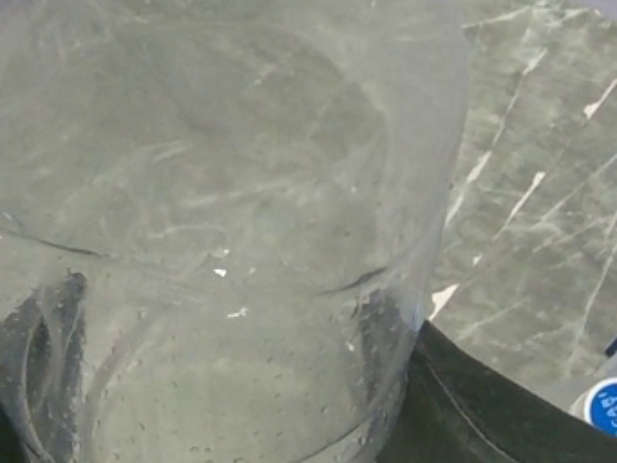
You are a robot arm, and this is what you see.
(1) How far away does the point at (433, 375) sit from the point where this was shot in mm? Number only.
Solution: 100
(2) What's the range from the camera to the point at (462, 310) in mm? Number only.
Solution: 535
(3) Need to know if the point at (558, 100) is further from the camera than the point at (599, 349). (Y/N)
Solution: Y
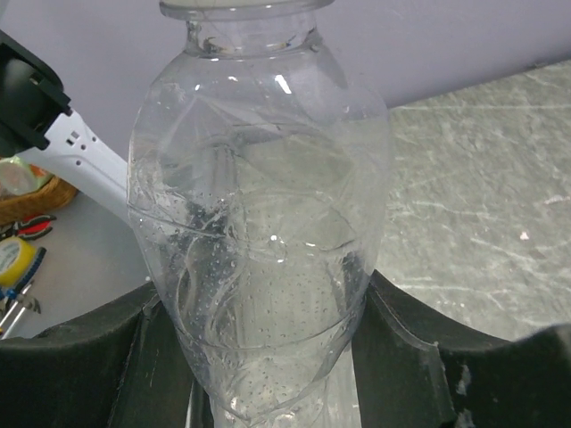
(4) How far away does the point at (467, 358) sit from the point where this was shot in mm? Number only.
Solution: 45
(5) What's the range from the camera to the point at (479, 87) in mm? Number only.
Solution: 710
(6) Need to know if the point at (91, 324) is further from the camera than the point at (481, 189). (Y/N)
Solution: N
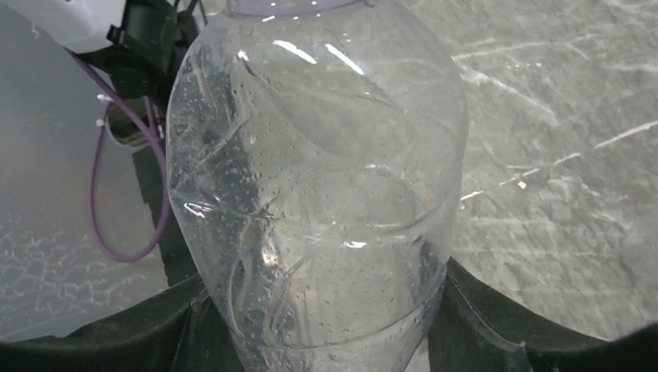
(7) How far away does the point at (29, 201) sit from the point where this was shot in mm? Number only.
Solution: 552
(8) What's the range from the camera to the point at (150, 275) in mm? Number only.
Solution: 487
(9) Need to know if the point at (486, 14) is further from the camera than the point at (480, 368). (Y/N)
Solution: Y
